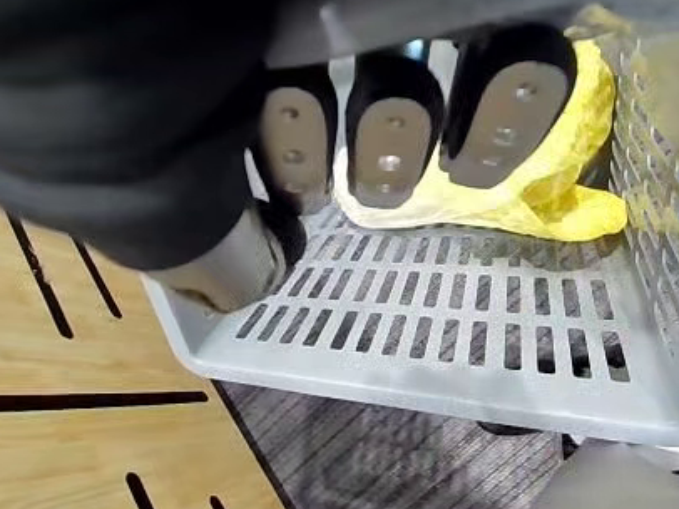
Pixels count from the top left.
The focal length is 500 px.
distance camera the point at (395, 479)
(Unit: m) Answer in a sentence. The depth of the point at (395, 479) is 0.875 m.
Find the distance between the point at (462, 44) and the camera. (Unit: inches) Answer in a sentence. The distance between the lens and the point at (462, 44) is 3.0 in.
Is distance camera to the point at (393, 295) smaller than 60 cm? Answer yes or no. yes
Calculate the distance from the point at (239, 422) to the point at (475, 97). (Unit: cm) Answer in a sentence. distance from the point at (239, 422) to the point at (475, 97) is roughly 93.7 cm
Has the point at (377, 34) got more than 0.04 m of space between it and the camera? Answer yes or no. yes
